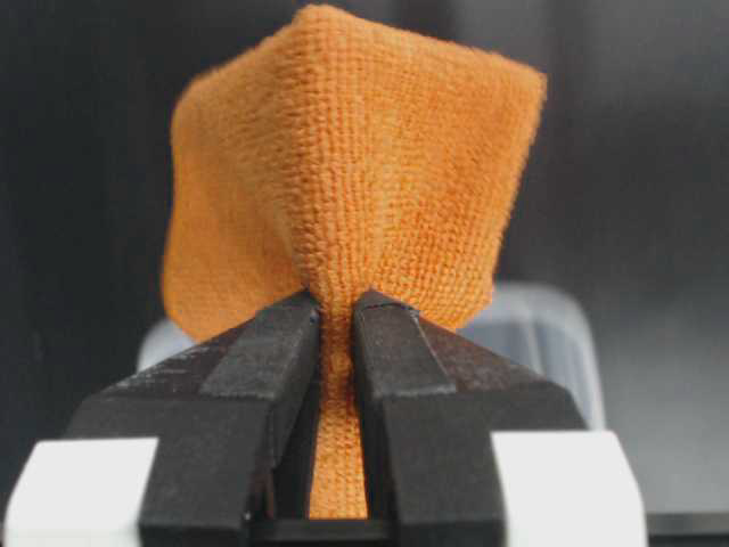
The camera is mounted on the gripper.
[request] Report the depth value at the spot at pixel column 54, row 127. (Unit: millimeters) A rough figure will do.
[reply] Around 392mm
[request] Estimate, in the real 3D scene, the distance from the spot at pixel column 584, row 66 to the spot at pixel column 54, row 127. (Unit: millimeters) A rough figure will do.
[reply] Around 282mm
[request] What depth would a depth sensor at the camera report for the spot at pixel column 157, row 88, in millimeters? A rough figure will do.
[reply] Around 385mm
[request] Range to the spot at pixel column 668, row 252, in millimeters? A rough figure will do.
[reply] Around 373mm
